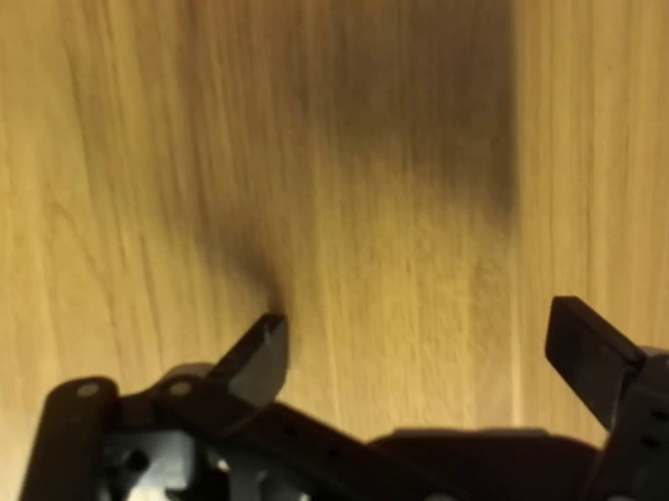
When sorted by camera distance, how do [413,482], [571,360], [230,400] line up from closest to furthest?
1. [413,482]
2. [230,400]
3. [571,360]

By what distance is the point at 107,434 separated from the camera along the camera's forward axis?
0.094m

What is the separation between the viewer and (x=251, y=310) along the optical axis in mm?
170

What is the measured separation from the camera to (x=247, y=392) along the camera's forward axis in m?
0.106

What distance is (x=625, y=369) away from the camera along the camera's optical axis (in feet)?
0.412

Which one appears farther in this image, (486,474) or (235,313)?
(235,313)

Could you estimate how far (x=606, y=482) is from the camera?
0.248ft

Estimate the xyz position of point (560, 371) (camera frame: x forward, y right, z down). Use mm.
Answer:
(155, 66, 36)

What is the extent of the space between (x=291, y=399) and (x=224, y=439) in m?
0.014

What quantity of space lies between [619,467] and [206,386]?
0.076 m

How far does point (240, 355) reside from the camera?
123 millimetres

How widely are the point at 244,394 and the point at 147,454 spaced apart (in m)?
0.022

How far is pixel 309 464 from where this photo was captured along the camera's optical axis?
8.1 centimetres

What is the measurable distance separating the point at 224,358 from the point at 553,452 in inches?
2.79

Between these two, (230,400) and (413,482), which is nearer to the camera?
(413,482)

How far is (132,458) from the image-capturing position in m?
0.086

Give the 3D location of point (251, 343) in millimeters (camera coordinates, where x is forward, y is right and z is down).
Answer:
(133, -22, 25)

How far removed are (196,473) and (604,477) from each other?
7.5 cm

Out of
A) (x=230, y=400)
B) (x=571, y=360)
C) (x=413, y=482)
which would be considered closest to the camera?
(x=413, y=482)

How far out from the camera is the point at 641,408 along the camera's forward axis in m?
0.096

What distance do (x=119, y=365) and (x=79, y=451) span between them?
84 mm

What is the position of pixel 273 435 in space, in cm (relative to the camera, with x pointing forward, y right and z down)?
(8.8, -1.1, 3.2)

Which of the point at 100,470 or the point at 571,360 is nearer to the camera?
the point at 100,470
